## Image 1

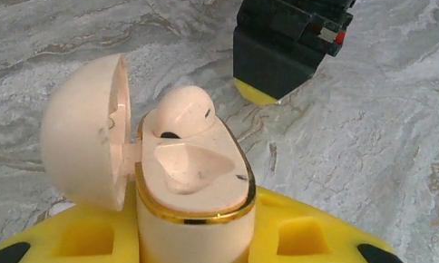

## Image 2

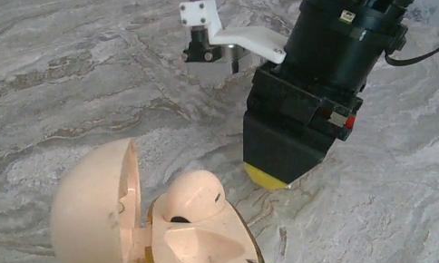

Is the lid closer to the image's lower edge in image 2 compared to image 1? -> yes
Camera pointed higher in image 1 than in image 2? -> no
